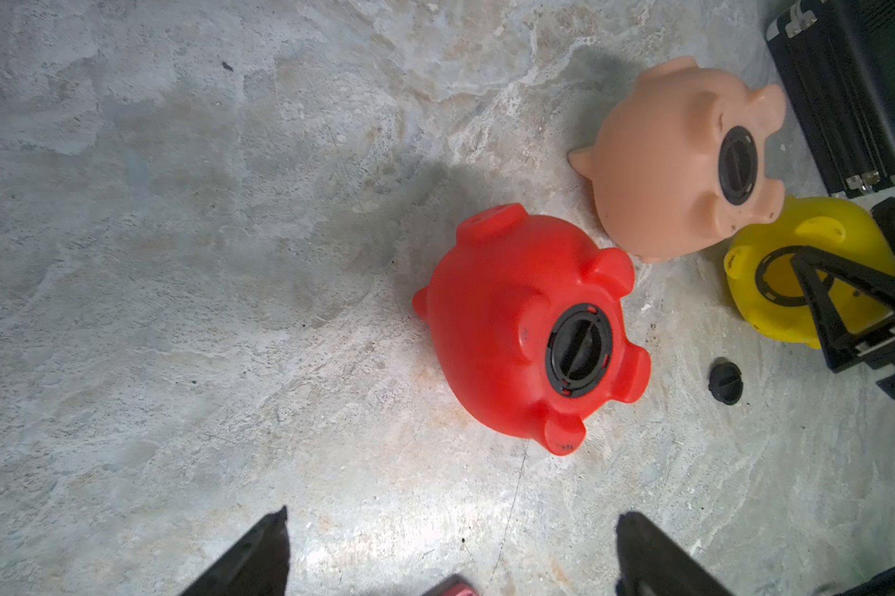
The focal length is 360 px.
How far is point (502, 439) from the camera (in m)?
0.26
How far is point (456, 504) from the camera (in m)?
0.24
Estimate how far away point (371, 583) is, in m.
0.22
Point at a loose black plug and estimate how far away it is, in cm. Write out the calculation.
Pixel: (723, 382)
Opposite edges: (722, 402), (729, 361)
Span in the image = sqrt((729 - 722)^2 + (402 - 361)^2) = 42 px
True span: about 3.7 cm
Distance from the camera = focal length * true span / span in the image = 360 * 3.7 / 42 = 31.7 cm
